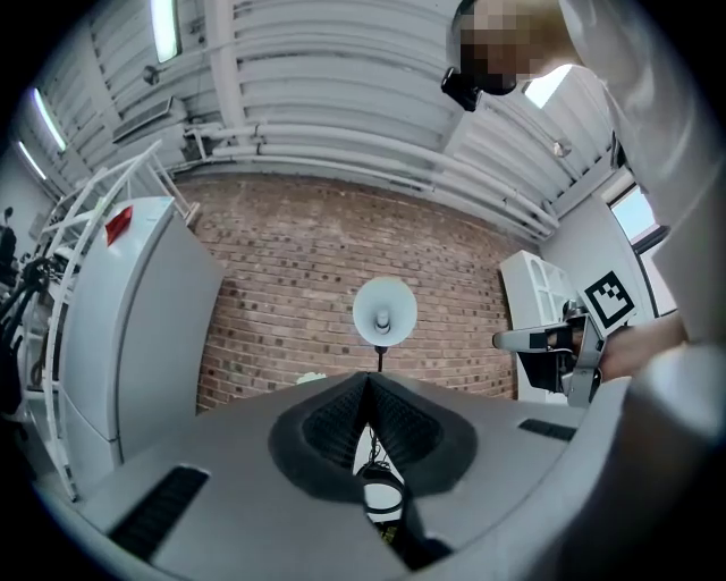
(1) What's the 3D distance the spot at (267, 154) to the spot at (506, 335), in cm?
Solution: 174.0
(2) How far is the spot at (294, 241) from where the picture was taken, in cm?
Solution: 106.4
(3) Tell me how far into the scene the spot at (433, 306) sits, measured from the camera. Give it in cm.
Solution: 110.0
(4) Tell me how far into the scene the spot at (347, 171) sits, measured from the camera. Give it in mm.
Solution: 1339
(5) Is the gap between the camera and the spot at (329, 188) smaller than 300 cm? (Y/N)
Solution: Y
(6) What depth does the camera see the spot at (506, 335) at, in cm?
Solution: 18.3
